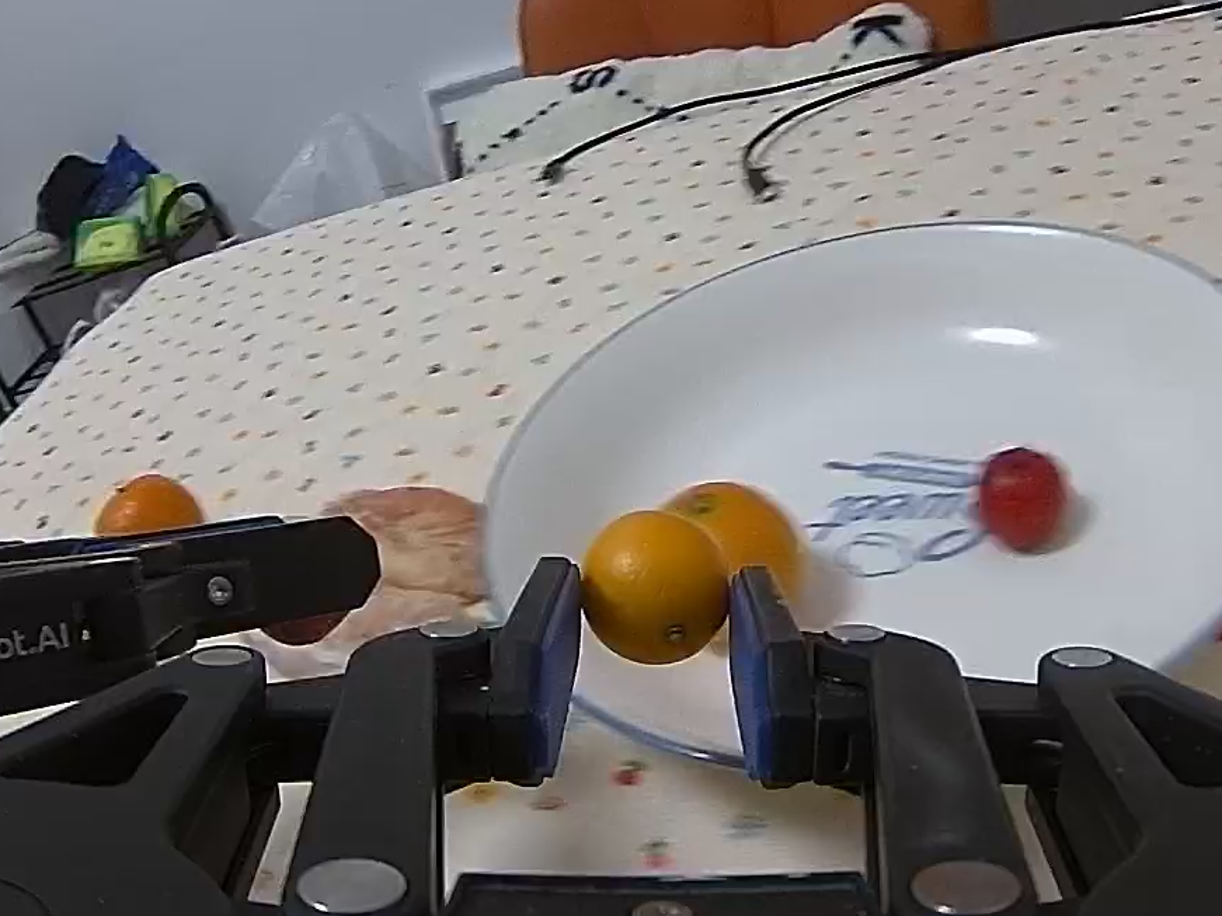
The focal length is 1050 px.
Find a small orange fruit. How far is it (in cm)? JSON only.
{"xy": [650, 570], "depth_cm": 13.5}
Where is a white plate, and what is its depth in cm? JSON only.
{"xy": [853, 379], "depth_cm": 32.1}
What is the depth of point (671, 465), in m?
0.307
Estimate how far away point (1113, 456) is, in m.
0.258
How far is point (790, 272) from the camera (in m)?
0.338
